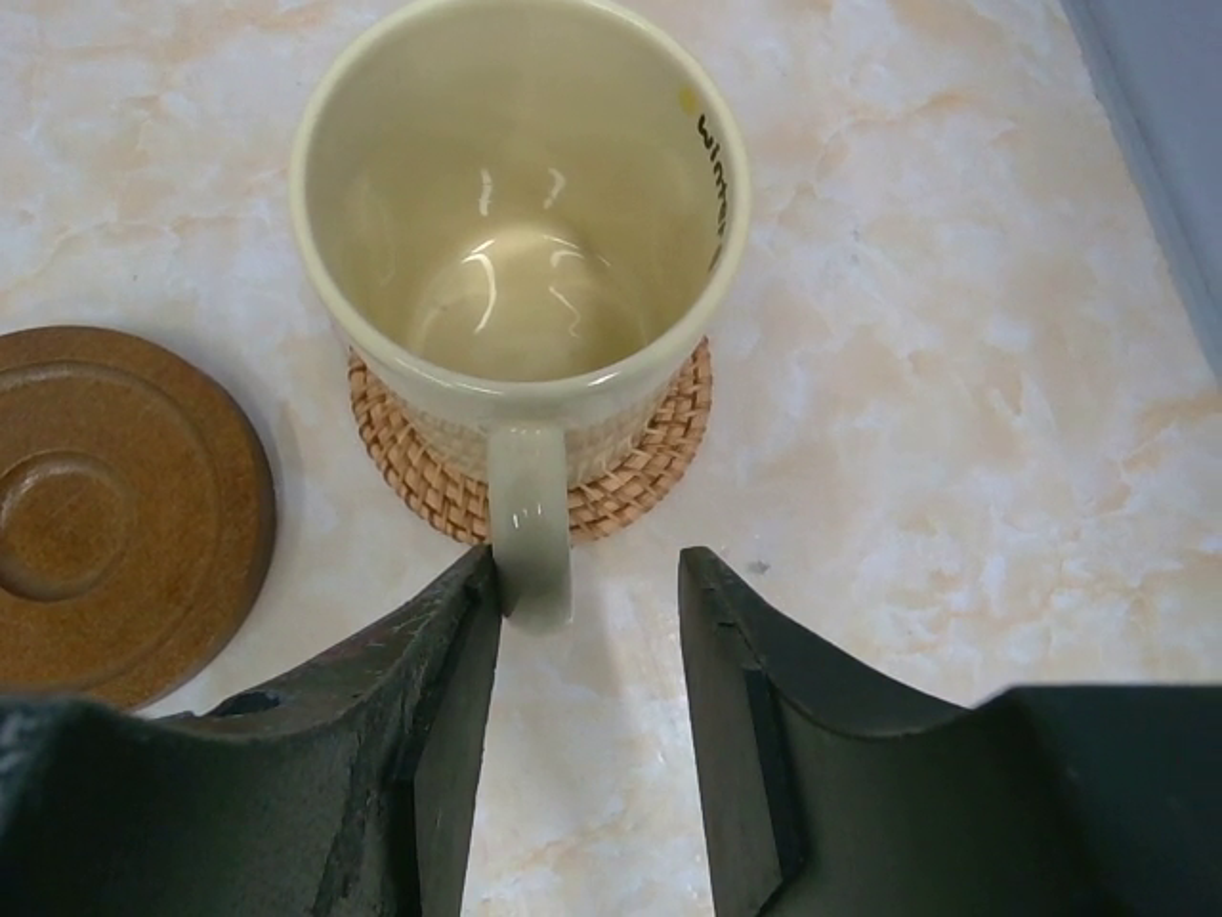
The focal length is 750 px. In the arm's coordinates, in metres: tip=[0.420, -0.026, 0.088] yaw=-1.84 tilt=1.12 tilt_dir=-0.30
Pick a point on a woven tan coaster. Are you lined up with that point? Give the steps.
Woven tan coaster: pixel (451, 501)
Going straight down, the gripper lands at: (579, 593)
Gap right in the picture ≈ -0.037 m
Gap up in the picture ≈ 0.025 m
Picture right, in the arm's axes = (cos(yaw), sin(yaw)) = (cos(-1.84), sin(-1.84)) = (-0.266, -0.964)
Picture up, in the arm's axes = (-sin(yaw), cos(yaw)) = (0.964, -0.266)
Move = gap right · picture right + gap up · picture up = -0.037 · (-0.266, -0.964) + 0.025 · (0.964, -0.266) = (0.034, 0.029) m
New position = tip + move = (0.420, -0.026) + (0.034, 0.029) = (0.454, 0.003) m
Distance to move = √(0.034² + 0.029²) = 0.045 m
Lined up (within 0.02 m)? 0.045 ≥ 0.02, so no
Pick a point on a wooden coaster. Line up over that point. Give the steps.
Wooden coaster: pixel (138, 497)
Going straight down, the gripper lands at: (579, 593)
Gap right in the picture ≈ -0.120 m
Gap up in the picture ≈ 0.024 m
Picture right, in the arm's axes = (cos(yaw), sin(yaw)) = (cos(-1.84), sin(-1.84)) = (-0.266, -0.964)
Picture up, in the arm's axes = (-sin(yaw), cos(yaw)) = (0.964, -0.266)
Move = gap right · picture right + gap up · picture up = -0.120 · (-0.266, -0.964) + 0.024 · (0.964, -0.266) = (0.055, 0.109) m
New position = tip + move = (0.420, -0.026) + (0.055, 0.109) = (0.475, 0.083) m
Distance to move = √(0.055² + 0.109²) = 0.122 m
Lined up to begin with (within 0.02 m)? 0.122 ≥ 0.02, so no
